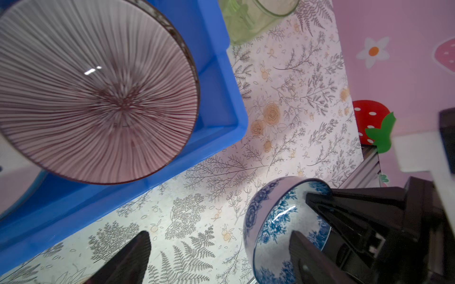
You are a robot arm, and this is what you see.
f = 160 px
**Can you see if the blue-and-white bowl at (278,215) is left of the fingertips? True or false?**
False.

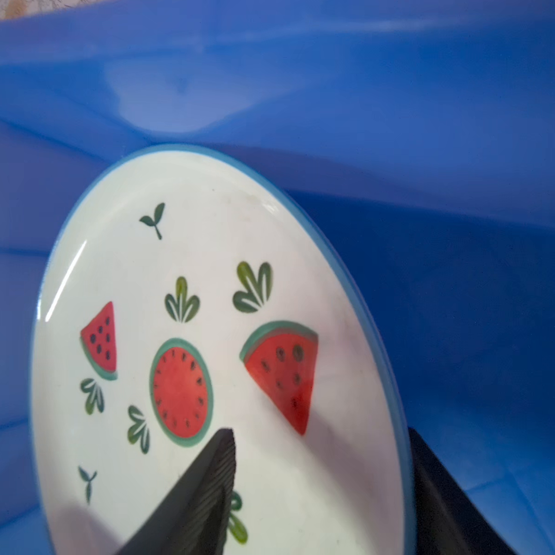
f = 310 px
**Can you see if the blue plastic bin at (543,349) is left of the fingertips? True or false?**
False.

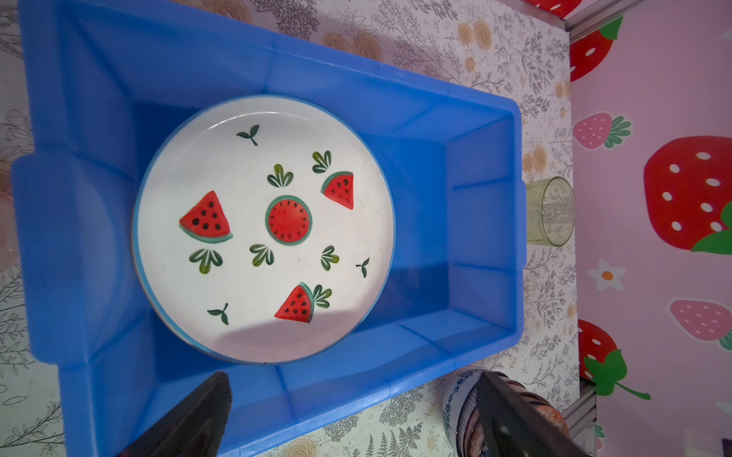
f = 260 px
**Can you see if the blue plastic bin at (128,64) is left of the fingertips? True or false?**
True.

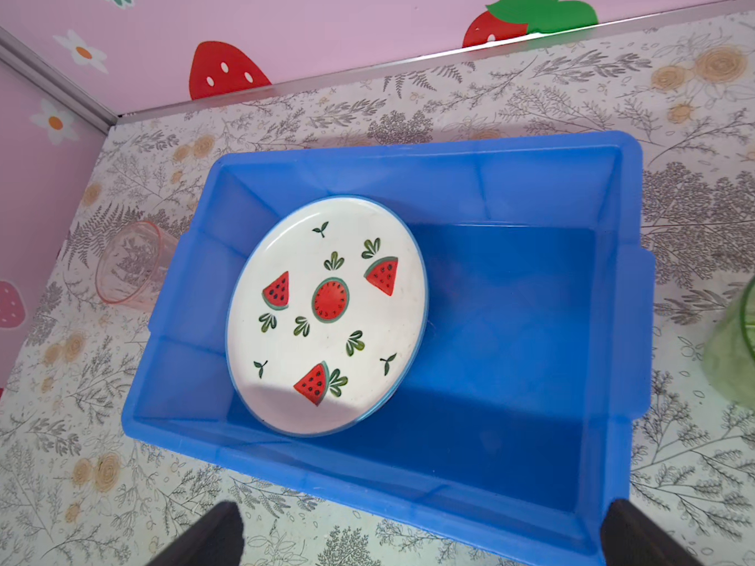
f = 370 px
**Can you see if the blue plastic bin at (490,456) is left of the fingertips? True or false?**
False.

